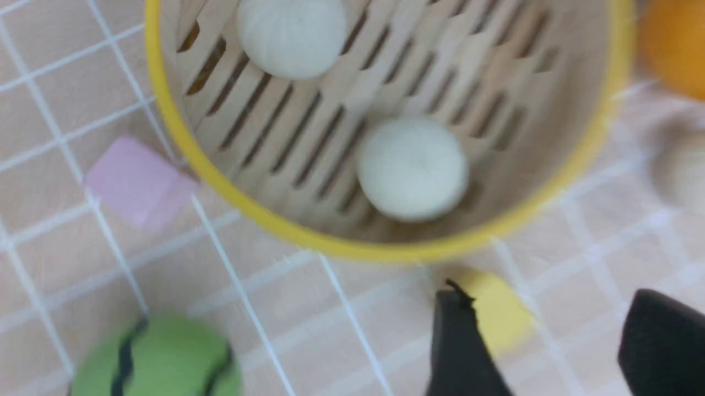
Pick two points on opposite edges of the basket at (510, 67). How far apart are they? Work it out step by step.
Real size ≈ 19.4 cm
Opposite edges: (169, 130), (606, 130)
Size in the image = 606 - 169 = 437 px
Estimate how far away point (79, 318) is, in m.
0.268
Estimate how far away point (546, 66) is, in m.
0.262
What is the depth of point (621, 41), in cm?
22.9
